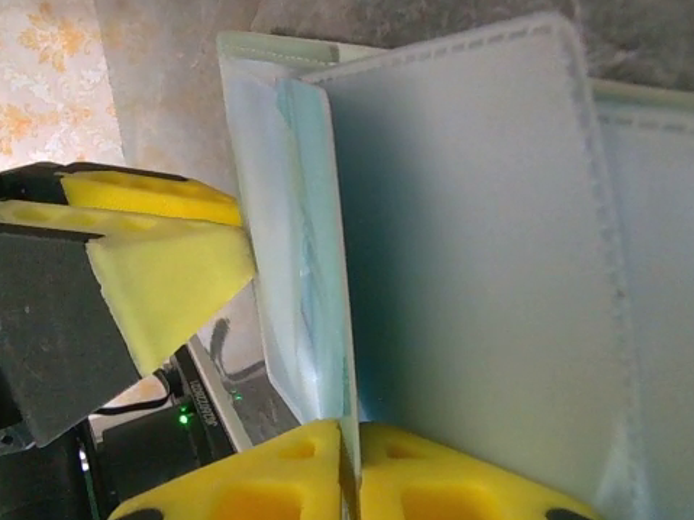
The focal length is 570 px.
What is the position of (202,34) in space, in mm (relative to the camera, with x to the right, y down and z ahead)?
(-47, -73, 181)

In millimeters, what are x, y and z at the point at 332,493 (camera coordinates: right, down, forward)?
(-2, 28, 69)

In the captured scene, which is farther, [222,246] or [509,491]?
[222,246]

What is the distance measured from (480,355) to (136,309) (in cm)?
8.7

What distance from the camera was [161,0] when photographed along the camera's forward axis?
0.224 meters

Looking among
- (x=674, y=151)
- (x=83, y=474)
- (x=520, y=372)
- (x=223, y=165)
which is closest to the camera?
(x=674, y=151)

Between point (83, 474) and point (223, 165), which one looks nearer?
point (223, 165)

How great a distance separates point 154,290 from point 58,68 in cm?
48.7

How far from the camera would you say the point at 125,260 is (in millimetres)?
128

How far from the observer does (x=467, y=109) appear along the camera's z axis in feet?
0.213

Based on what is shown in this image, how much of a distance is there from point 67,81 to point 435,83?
55.9cm

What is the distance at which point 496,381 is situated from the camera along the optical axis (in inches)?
2.84

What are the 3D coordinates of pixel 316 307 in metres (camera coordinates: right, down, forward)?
(-0.006, 0.010, 0.115)

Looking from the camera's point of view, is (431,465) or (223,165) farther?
(223,165)

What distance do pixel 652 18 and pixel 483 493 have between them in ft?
0.182

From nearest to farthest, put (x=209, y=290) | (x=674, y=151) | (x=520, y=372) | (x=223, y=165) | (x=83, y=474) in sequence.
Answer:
1. (x=674, y=151)
2. (x=520, y=372)
3. (x=209, y=290)
4. (x=223, y=165)
5. (x=83, y=474)

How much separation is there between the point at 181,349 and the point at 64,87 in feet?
0.989

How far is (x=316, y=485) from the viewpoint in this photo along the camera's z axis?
70mm

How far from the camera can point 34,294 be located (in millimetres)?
128

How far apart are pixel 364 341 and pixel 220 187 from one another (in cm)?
12.8

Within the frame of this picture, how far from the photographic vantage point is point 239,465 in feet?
0.248

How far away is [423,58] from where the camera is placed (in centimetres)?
6.9

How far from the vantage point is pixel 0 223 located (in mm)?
130
